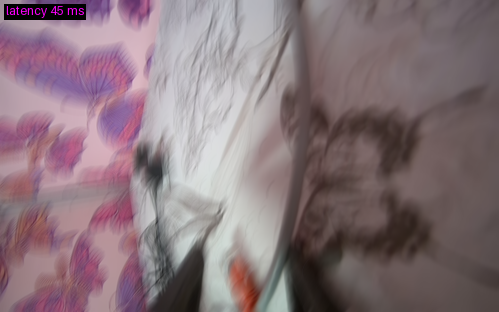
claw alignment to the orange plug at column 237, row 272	0.4cm left; 4.7cm down.
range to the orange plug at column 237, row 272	13.2cm.
